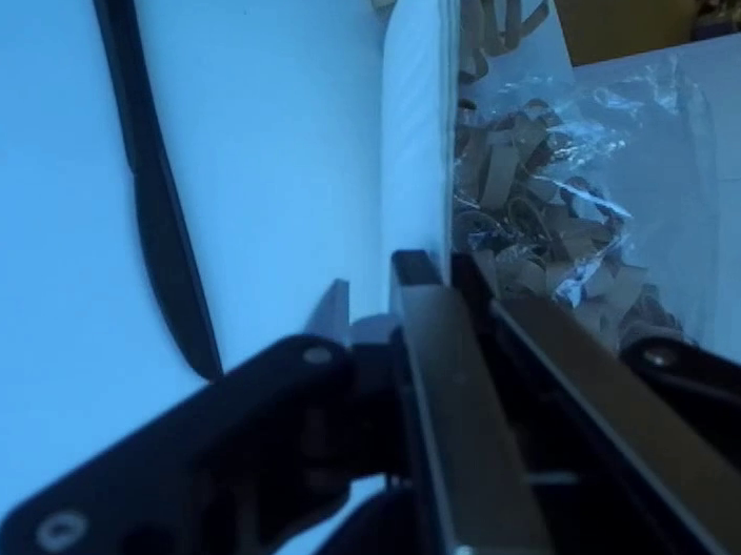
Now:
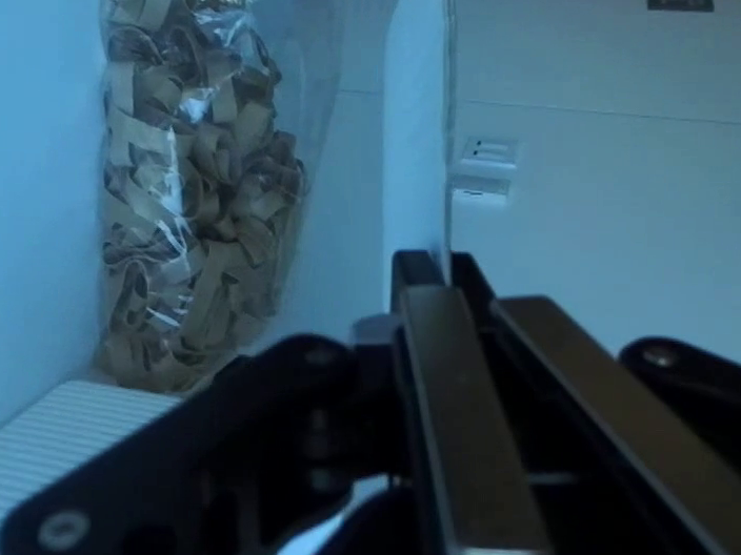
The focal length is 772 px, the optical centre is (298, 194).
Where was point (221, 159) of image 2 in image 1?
[602, 338]
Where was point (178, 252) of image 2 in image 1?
hidden
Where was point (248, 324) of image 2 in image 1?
hidden
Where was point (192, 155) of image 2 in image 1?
hidden
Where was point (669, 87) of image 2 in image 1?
out of view
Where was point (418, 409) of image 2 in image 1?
on the gripper
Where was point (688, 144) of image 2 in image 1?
out of view
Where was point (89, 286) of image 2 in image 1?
hidden
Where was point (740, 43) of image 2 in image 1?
out of view
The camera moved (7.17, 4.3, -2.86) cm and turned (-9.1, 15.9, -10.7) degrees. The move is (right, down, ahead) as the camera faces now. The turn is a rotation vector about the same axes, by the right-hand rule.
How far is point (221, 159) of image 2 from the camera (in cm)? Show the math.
Same point in image 1: (602, 338)
Lens distortion: small
Corrected for the turn = (602, 338) rotated by (9.1, -15.9, 10.7) degrees = (353, 239)
Parallax in x = 353 - 221 = 132 px
Pixels from centre = 353 - 298 = 55 px
Depth = (focal length × move right - pixels from centre × move ahead) / parallax = (772 × 7.17 - 55 × (-2.86)) / 132 = (5535.24 - (-157.3)) / 132 = 5692.54 / 132 = 43.1 cm
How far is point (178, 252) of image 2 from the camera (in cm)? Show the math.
Same point in image 1: hidden, so can't triangulate
Depth ≈ 42.4 cm
